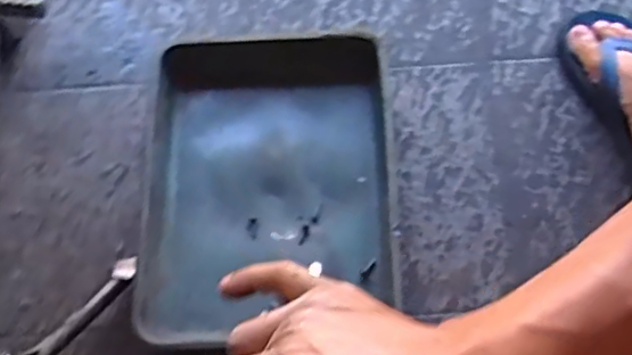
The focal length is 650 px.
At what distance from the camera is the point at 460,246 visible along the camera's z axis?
0.713m

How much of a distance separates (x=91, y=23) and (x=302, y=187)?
1.168ft

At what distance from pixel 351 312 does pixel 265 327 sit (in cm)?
4.6

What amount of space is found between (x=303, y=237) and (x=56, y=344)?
268 millimetres

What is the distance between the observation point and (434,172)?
74.2 cm

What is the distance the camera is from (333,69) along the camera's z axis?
769 millimetres

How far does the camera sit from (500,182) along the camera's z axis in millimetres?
733

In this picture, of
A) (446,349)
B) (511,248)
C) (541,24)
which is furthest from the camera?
(541,24)

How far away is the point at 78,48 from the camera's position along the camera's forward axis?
2.722 feet

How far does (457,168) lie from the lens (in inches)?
29.21

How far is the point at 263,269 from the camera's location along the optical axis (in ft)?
1.179

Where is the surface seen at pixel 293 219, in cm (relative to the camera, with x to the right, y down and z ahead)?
(-2.5, 4.6, 73.1)

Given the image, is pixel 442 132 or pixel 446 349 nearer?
pixel 446 349

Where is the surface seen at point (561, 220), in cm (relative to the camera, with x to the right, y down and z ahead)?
(26.8, 4.7, 71.1)

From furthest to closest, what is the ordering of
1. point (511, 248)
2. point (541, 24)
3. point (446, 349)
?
1. point (541, 24)
2. point (511, 248)
3. point (446, 349)

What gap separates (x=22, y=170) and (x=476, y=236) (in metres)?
0.530

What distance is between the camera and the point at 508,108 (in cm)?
76.3

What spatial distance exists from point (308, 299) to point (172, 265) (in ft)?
1.356

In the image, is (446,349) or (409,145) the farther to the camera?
(409,145)

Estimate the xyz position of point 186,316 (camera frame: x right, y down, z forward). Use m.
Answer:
(-0.136, 0.147, 0.693)

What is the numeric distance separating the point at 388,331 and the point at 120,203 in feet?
1.654

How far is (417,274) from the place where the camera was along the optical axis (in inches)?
27.79
